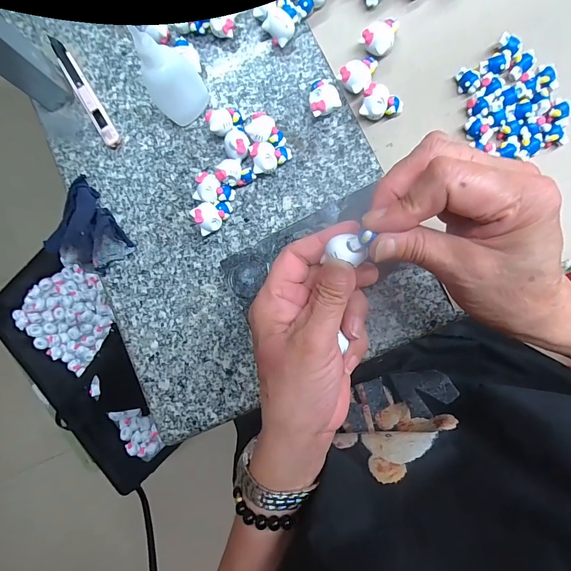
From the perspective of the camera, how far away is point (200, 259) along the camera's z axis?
0.313 meters

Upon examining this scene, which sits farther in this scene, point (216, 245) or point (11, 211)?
point (11, 211)

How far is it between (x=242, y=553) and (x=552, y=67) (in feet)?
1.406

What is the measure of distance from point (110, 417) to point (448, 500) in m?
0.659

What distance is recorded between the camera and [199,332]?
308mm

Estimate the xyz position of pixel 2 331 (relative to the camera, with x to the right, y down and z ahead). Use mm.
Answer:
(-552, 90, 659)

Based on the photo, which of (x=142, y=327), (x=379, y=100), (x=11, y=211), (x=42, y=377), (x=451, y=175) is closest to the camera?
(x=451, y=175)

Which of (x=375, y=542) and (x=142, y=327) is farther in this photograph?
(x=142, y=327)

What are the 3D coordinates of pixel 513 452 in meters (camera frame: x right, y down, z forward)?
(0.129, 0.094, 0.191)

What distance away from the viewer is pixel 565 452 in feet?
0.564

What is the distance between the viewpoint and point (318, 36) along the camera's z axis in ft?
1.018

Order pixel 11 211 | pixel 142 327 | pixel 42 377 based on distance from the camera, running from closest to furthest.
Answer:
pixel 142 327, pixel 42 377, pixel 11 211

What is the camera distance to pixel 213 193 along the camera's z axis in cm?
29.8

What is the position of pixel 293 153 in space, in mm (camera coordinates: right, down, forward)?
(7, -120, 307)

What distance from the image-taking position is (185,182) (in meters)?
0.321

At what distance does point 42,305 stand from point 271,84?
2.141 ft

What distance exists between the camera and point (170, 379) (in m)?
0.308

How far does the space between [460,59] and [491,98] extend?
0.049 m

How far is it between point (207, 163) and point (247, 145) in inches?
1.83

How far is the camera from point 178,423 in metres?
0.303

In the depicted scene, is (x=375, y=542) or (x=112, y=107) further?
(x=112, y=107)

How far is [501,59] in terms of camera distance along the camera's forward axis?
0.276 meters

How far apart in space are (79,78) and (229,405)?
0.353 m
